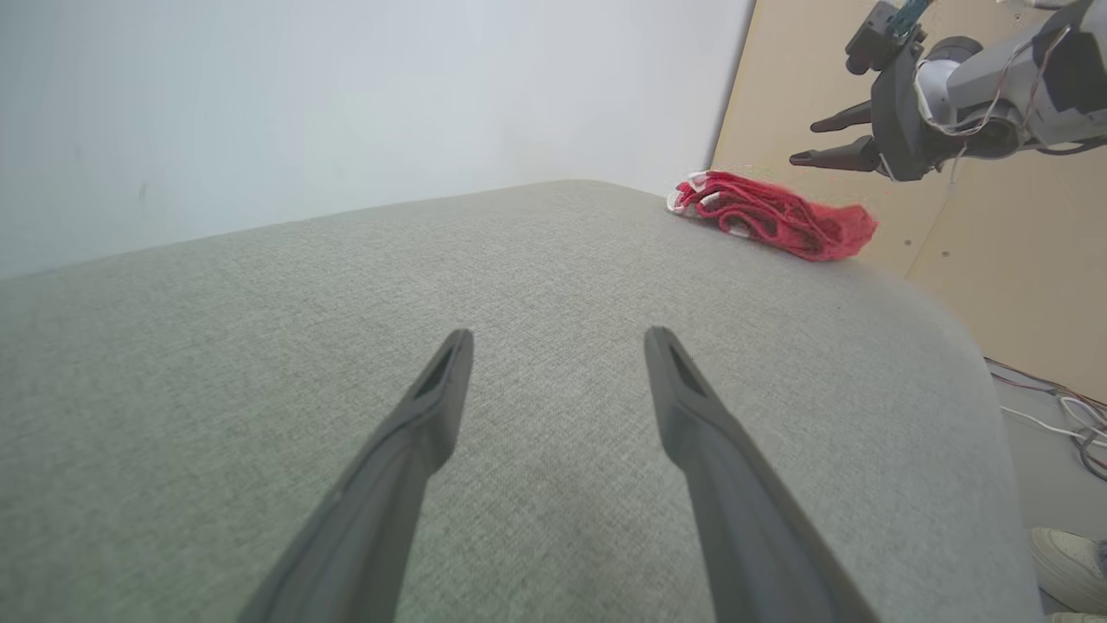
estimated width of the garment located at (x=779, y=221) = 55 millimetres
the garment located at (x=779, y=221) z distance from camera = 373 millimetres
